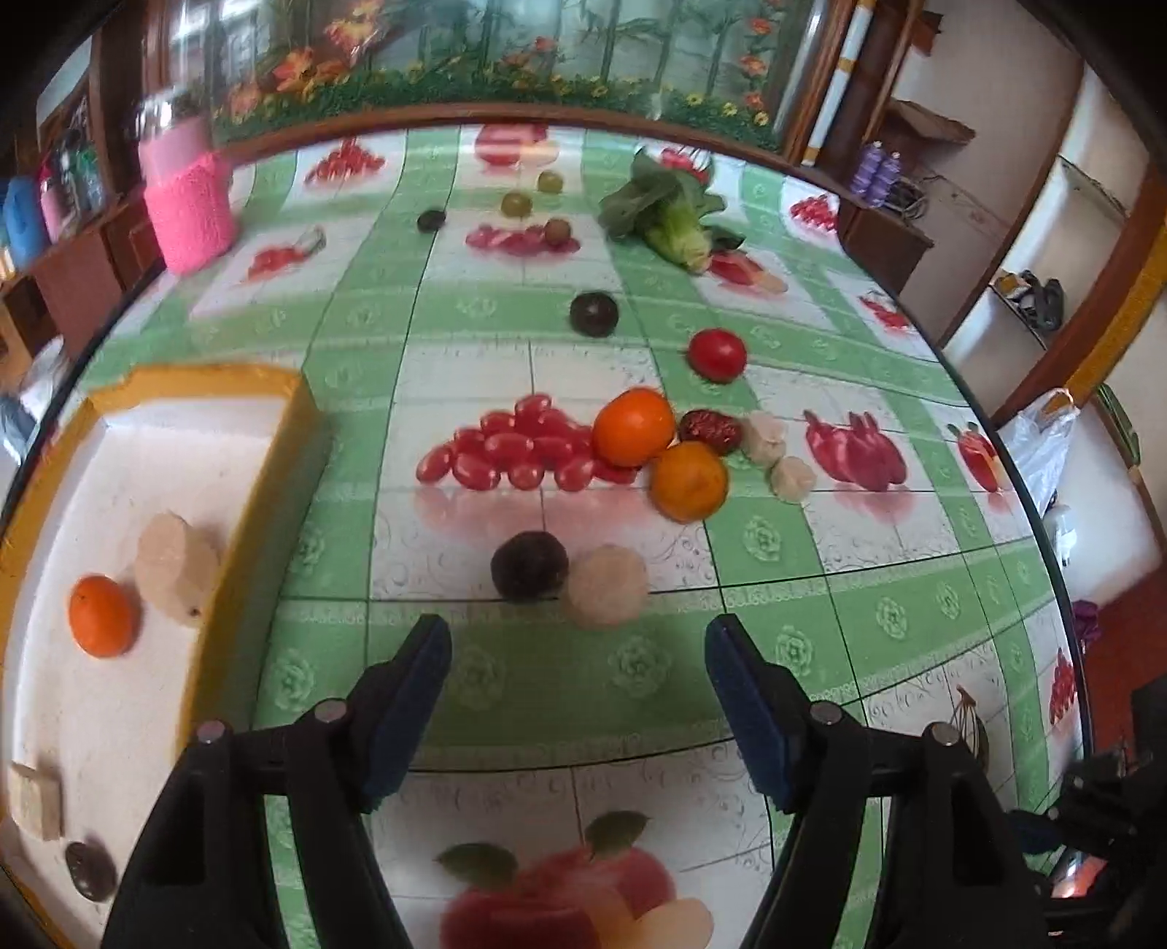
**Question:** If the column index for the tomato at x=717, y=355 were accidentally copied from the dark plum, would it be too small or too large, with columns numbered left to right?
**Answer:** Too small

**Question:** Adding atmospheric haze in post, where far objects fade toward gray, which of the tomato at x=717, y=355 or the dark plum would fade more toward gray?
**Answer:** The tomato

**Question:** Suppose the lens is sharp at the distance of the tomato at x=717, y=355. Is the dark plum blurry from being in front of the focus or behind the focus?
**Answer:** In front of the focus

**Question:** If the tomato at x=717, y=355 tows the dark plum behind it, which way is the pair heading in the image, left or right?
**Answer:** Right

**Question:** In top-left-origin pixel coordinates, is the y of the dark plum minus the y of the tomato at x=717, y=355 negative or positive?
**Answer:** Positive

